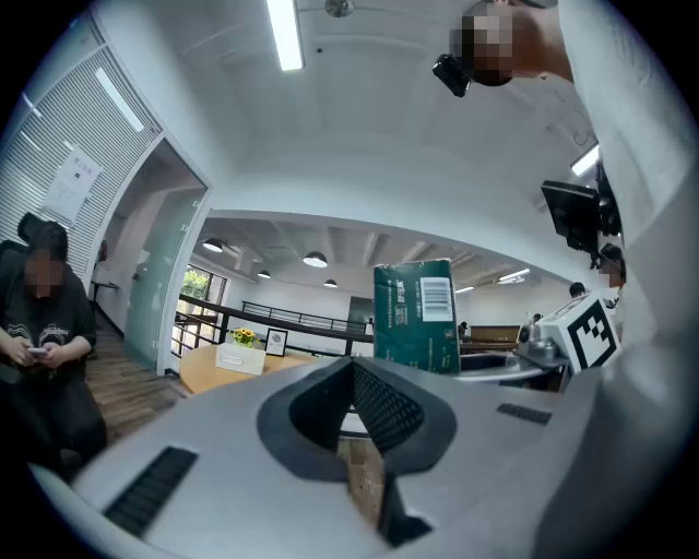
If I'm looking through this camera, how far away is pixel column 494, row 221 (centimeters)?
167 cm
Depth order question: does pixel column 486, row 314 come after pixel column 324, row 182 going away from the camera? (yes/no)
Yes
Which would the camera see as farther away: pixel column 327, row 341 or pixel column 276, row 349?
Pixel column 327, row 341
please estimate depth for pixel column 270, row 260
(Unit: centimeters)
628 cm
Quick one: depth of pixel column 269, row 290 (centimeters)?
618 cm
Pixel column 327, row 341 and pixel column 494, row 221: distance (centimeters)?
560 cm
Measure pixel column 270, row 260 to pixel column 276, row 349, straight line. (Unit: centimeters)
605 cm
